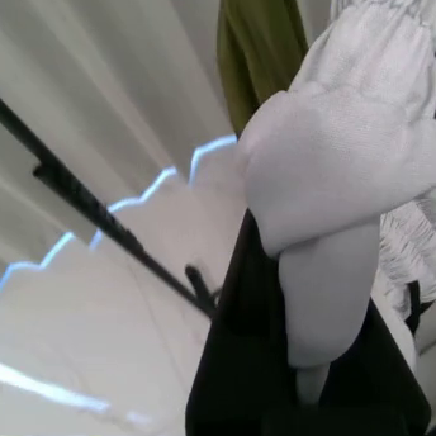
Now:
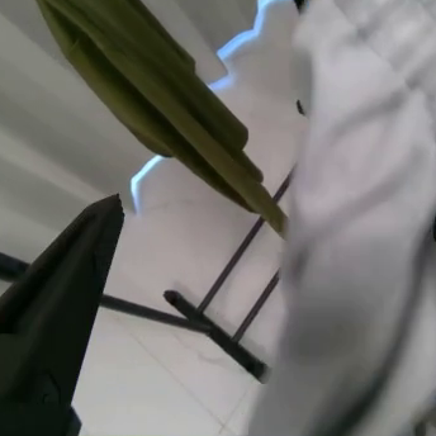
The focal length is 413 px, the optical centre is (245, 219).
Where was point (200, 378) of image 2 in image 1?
[189, 356]
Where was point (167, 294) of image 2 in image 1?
[188, 268]
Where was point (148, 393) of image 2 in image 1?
[137, 349]
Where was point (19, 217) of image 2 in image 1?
[87, 145]
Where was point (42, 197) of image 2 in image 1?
[113, 135]
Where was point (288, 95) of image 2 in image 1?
hidden
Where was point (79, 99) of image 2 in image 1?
[183, 62]
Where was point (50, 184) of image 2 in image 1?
[125, 127]
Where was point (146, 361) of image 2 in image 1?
[145, 320]
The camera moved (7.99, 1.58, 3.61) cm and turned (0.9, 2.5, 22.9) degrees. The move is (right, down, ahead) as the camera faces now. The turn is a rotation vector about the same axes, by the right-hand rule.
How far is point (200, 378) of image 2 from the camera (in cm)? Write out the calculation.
In image 1: (189, 356)
Lens distortion: small
With the camera's turn undone = (189, 356) rotated by (-0.9, -2.5, -22.9) degrees = (230, 378)
Parallax in x = 230 - 200 = 30 px
Pixels from centre = 230 - 245 = -15 px
Depth = (focal length × move right - pixels from centre × move ahead) / parallax = (413 × 7.99 - (-15) × 3.61) / 30 = (3299.87 - (-54.15)) / 30 = 3354.02 / 30 = 111.8 cm
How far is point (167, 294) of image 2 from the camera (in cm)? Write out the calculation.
In image 1: (188, 268)
Lens distortion: small
With the camera's turn undone = (188, 268) rotated by (-0.9, -2.5, -22.9) degrees = (195, 297)
Parallax in x = 195 - 167 = 28 px
Pixels from centre = 195 - 245 = -50 px
Depth = (focal length × move right - pixels from centre × move ahead) / parallax = (413 × 7.99 - (-50) × 3.61) / 28 = (3299.87 - (-180.5)) / 28 = 3480.37 / 28 = 124.3 cm
